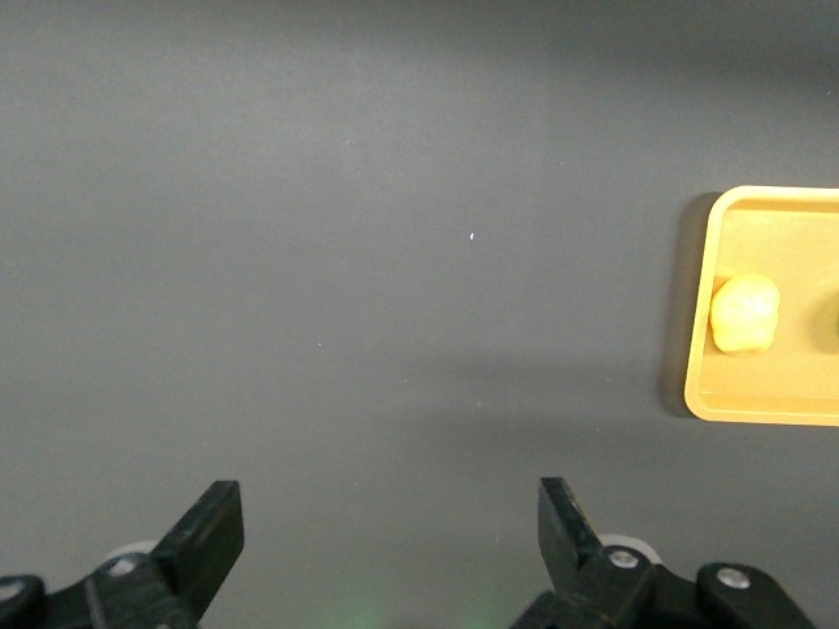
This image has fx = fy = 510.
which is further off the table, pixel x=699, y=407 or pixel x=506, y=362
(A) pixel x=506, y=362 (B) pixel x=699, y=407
B
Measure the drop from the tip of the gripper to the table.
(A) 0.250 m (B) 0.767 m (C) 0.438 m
C
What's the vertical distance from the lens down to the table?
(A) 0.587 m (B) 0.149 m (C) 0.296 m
A
